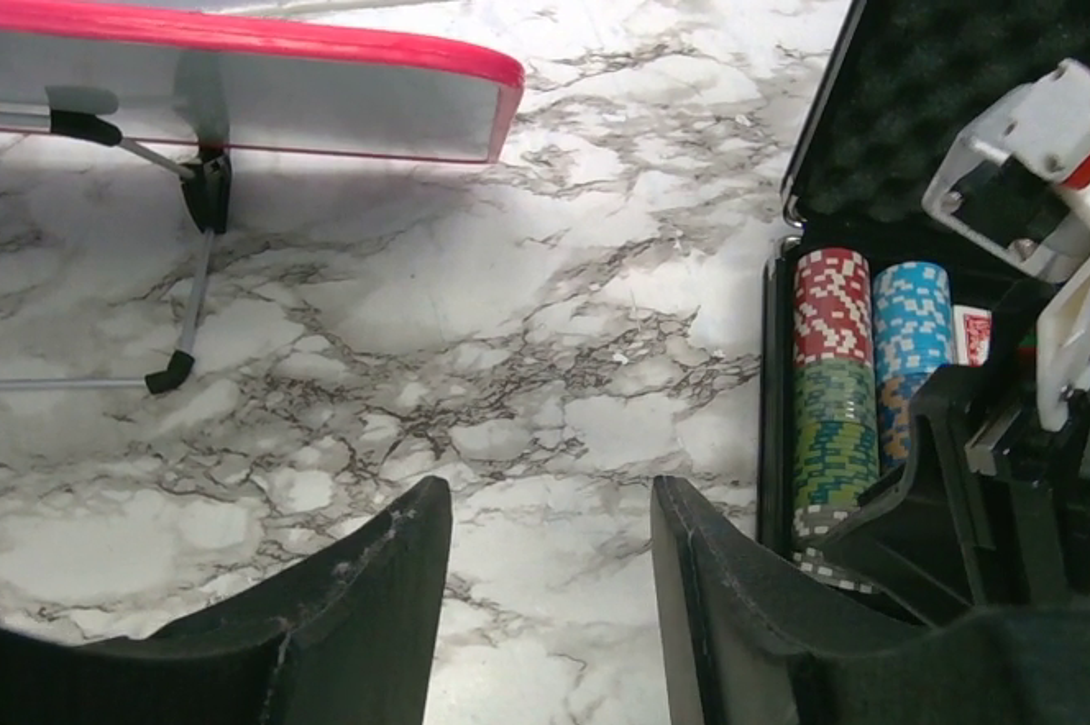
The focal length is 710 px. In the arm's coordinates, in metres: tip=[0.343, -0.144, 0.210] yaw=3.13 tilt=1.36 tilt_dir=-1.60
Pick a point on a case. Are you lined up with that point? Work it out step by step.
Case: at (928, 58)
Where the gripper would land if lowered vertically: (531, 644)
Gap right in the image ≈ 0.171 m
Gap up in the image ≈ 0.237 m
Image right, in the arm's axes = (cos(yaw), sin(yaw)) = (cos(3.13), sin(3.13)) = (-1.000, 0.012)
Image up, in the arm's axes = (-sin(yaw), cos(yaw)) = (-0.012, -1.000)
Move = gap right × image right + gap up × image up = 0.171 × (-1.000, 0.012) + 0.237 × (-0.012, -1.000) = (-0.174, -0.235) m
Goal = tip + move = (0.343, -0.144) + (-0.174, -0.235) = (0.169, -0.379) m
Distance to move = √((-0.174)² + (-0.235)²) = 0.292 m
Lined up (within 0.02 m)? 0.292 ≥ 0.02, so no
